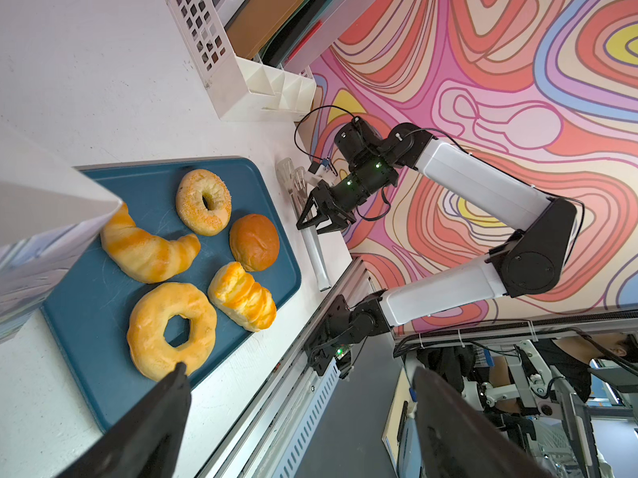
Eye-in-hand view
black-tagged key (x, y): Not in this picture.
the surface at (290, 270)/the surface at (469, 459) closer to camera: surface at (469, 459)
the surface at (266, 275) distance from lens (millimeters): 480
large doughnut in view: Yep.
